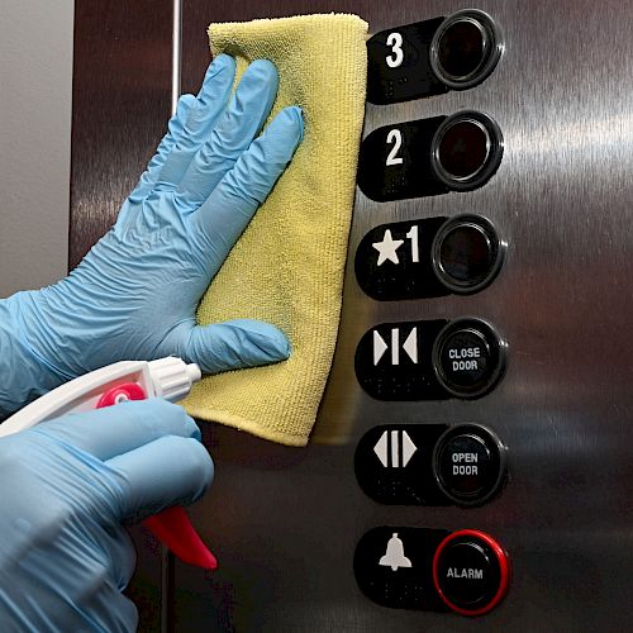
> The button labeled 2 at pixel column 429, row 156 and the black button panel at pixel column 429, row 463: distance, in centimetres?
~19.4 cm
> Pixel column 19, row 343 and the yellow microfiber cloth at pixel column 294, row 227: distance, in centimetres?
~25.1 cm
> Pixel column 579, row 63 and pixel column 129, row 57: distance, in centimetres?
~36.0 cm
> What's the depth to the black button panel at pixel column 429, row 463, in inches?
The camera is 36.1 in from the black button panel at pixel column 429, row 463.
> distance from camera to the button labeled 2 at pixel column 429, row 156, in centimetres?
Depth: 93.7 cm.
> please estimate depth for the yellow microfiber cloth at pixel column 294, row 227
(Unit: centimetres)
97.1 cm from the camera.
